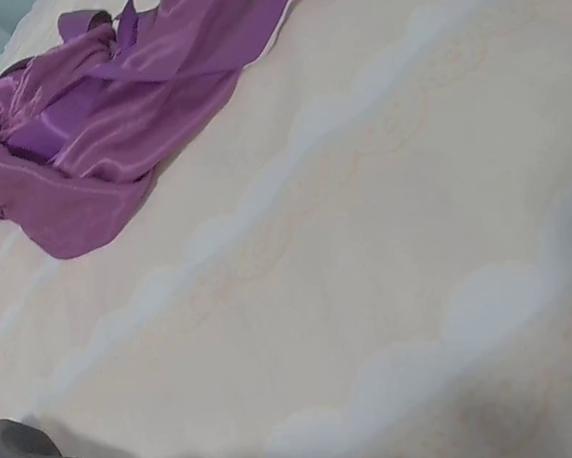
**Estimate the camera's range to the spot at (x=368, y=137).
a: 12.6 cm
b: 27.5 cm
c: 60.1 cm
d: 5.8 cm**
a: 12.6 cm

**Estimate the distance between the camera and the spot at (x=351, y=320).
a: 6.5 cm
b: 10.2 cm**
b: 10.2 cm

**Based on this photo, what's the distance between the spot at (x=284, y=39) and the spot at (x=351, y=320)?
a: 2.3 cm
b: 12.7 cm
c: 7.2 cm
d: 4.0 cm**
b: 12.7 cm

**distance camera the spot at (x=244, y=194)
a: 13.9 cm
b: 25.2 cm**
a: 13.9 cm

